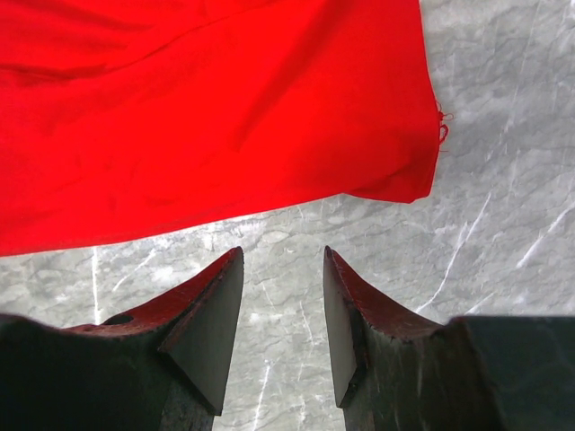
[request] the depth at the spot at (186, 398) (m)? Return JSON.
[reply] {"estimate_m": 0.076}
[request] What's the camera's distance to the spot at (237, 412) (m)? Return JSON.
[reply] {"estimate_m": 0.279}
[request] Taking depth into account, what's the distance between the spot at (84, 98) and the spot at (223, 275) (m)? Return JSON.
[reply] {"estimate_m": 0.149}
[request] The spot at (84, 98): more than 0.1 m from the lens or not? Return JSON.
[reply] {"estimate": true}
